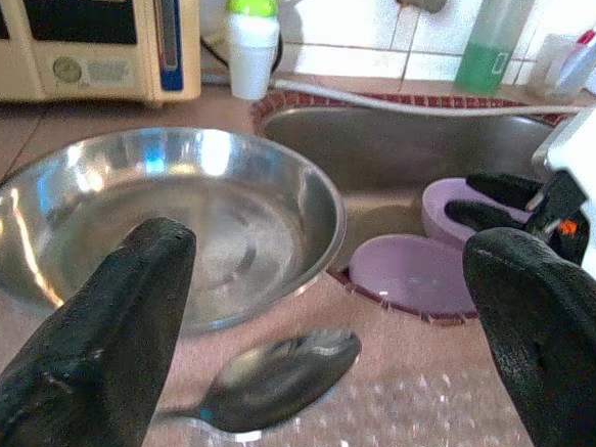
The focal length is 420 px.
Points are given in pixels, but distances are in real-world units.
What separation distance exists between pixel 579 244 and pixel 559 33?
528 millimetres

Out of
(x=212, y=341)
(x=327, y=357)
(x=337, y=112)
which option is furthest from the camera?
(x=337, y=112)

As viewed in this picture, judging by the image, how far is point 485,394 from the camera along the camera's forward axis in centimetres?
19.0

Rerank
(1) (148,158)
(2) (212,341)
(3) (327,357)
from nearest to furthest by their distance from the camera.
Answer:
1. (3) (327,357)
2. (2) (212,341)
3. (1) (148,158)

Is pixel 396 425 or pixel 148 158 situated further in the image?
pixel 148 158

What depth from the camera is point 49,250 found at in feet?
0.71

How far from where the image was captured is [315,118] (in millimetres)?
479

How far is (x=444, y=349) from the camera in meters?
0.21

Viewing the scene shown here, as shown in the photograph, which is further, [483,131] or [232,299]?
[483,131]

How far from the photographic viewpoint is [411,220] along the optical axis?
0.53m

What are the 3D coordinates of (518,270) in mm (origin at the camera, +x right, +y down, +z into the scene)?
(42, 9, 78)

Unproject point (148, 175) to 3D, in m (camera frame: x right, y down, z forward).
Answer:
(-0.102, -0.033, 0.281)

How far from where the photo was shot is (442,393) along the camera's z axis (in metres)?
0.19

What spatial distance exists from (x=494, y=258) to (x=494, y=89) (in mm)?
563

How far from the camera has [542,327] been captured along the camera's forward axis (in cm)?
7.1

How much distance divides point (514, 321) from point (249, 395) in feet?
0.37

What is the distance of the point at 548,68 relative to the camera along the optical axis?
56.8cm

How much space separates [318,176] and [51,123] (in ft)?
0.76

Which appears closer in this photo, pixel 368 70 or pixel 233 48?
pixel 233 48

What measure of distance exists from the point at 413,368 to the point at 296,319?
6.1 centimetres

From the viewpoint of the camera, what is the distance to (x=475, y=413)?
18.2 centimetres

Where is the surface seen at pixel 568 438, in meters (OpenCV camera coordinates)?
(0.044, 0.035, 0.066)

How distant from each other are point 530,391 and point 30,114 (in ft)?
1.30
